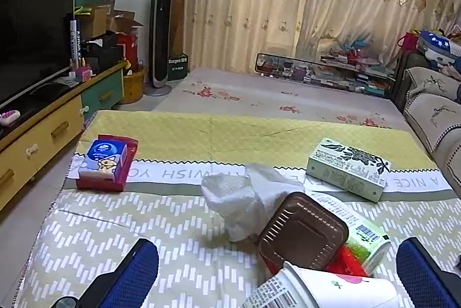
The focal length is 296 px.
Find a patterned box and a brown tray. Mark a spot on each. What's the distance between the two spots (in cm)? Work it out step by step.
Patterned box: at (348, 169), depth ≈ 41.3 cm
Brown tray: at (303, 232), depth ≈ 24.3 cm
Offset in the image plane ≈ 9.6 cm
Depth offset = 41.3 - 24.3 = 17.0 cm
Total distance = √(offset in the image plane² + depth offset²) = √(9.6² + 17.0²) = 19.5 cm
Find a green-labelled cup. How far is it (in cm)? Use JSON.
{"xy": [365, 232], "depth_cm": 27.6}
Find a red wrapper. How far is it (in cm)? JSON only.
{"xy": [345, 263], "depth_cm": 25.9}
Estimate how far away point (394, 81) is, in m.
2.49
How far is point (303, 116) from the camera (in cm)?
191.0
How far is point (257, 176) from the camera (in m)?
0.30
